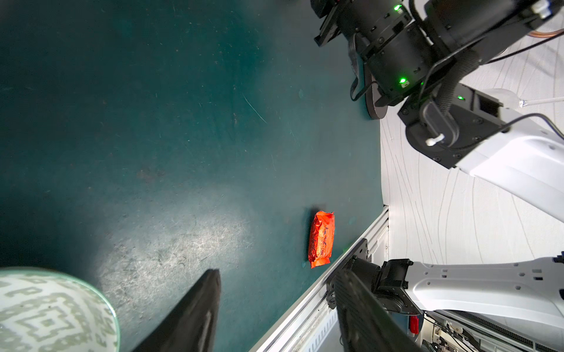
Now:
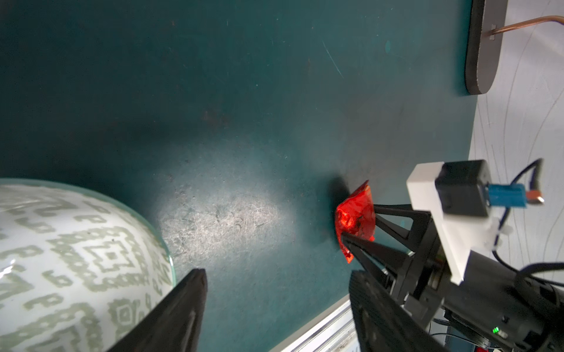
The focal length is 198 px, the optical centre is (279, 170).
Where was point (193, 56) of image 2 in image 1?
[125, 125]
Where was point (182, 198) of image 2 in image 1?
[122, 250]
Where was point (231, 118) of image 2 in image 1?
[167, 172]
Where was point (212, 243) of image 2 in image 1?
[157, 286]
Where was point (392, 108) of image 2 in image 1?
[311, 140]
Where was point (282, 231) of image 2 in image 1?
[225, 260]
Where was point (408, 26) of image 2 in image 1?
[316, 77]
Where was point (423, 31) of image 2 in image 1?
[328, 78]
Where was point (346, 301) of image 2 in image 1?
[294, 309]
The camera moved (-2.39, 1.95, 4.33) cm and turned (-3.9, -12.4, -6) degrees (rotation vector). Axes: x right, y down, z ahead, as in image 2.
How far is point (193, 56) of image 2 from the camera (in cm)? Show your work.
In image 1: (125, 125)
Lens distortion: small, but non-square pixels can throw off triangulation
Depth by eye ≈ 14.5 cm
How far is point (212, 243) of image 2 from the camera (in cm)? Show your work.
In image 1: (157, 286)
Lens distortion: small, but non-square pixels can throw off triangulation
Depth by eye ≈ 17.6 cm
